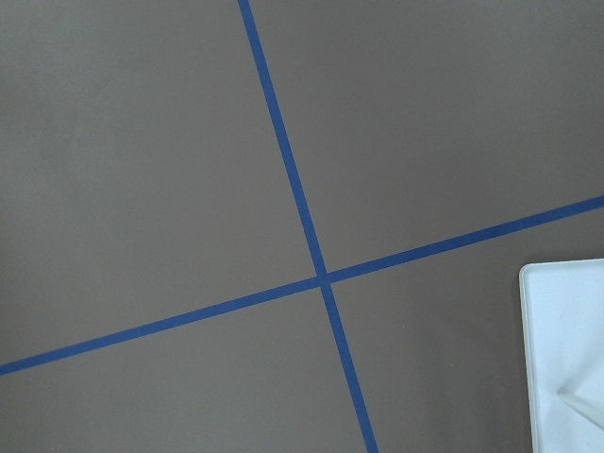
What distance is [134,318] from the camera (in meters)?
0.429

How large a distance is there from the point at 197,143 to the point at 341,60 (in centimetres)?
15.8

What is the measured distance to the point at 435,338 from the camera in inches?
15.85

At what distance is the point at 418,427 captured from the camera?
1.323ft

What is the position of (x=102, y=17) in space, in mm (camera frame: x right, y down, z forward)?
(-199, -211, 435)

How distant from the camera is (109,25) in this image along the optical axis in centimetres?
43.4

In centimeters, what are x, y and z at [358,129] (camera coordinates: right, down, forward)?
(5.2, -9.3, 41.1)

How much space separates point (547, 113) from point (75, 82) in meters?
0.451

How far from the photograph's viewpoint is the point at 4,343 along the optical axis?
0.441m

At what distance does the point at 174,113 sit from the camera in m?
0.427

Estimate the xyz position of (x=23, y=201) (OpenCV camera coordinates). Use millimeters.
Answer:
(-281, -28, 440)

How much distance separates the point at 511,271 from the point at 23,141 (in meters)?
0.489

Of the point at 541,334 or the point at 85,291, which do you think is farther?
the point at 85,291

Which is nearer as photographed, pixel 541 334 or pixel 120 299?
pixel 541 334

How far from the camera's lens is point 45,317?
0.437m

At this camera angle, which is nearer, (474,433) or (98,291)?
(474,433)

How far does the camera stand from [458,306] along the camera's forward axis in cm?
40.1

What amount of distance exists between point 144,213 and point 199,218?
55 millimetres

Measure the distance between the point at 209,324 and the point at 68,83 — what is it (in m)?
0.278

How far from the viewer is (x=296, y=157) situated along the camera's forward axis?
1.364 feet

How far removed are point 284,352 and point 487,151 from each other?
264 mm
